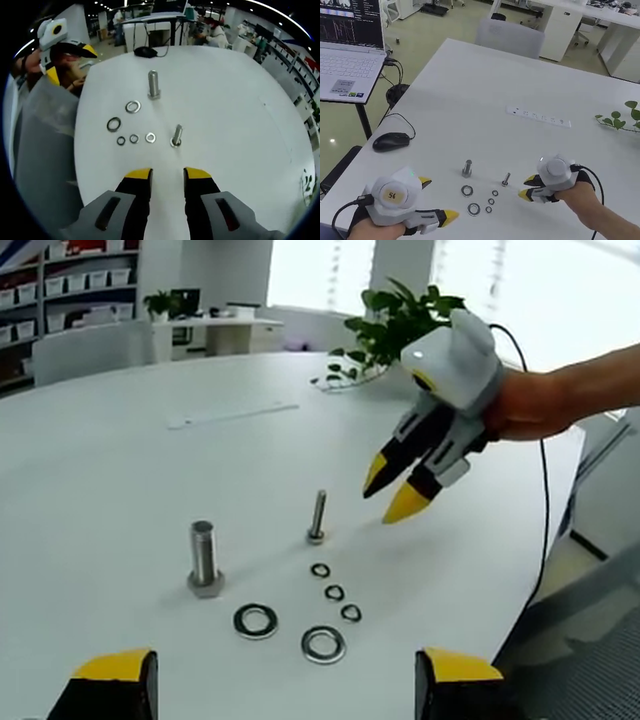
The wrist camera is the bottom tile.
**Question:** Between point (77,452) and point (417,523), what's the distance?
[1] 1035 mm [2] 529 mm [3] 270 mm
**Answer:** 2

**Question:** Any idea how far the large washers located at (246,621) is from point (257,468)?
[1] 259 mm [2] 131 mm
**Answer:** 1

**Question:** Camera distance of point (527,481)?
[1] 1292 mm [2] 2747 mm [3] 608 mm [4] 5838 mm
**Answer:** 3

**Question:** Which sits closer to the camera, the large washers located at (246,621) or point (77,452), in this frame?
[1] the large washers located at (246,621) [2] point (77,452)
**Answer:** 1

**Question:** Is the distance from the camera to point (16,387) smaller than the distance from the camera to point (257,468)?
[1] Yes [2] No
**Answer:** 2

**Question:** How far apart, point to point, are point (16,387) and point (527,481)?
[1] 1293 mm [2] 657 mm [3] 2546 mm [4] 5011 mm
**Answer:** 4

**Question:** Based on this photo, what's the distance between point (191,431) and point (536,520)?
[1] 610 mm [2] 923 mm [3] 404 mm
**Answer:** 1

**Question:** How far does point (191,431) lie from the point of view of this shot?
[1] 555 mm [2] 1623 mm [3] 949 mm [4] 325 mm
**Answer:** 1

